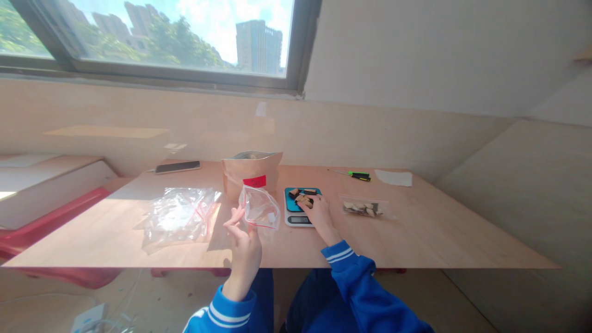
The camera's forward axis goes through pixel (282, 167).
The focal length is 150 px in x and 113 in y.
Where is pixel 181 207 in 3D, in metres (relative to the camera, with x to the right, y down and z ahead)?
(-0.285, 0.149, 0.418)

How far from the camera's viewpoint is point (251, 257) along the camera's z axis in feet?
0.787

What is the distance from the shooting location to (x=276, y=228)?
288 millimetres

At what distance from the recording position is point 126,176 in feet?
2.430

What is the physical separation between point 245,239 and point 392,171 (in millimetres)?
808

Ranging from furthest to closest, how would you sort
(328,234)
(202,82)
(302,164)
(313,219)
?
1. (302,164)
2. (202,82)
3. (313,219)
4. (328,234)

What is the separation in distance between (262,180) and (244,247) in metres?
0.232

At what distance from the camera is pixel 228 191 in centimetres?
45.2

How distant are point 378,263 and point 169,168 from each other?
2.657ft

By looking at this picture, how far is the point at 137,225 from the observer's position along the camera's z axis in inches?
14.94

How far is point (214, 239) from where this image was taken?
1.205 feet

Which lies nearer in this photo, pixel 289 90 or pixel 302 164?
pixel 289 90

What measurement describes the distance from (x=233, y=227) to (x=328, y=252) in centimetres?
20.3

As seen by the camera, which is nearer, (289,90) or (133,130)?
(289,90)

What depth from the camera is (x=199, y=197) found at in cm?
45.0

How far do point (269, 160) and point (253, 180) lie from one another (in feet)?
0.310

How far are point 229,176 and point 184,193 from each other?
0.181m

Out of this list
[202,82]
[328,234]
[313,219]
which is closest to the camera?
[328,234]

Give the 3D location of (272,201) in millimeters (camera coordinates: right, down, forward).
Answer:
(-21, 95, 311)

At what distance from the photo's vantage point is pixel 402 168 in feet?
2.444

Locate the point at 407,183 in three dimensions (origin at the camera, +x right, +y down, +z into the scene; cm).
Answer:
(55.0, 9.6, 64.9)

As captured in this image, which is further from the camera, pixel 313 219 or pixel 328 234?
pixel 313 219

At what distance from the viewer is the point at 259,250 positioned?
25.3cm
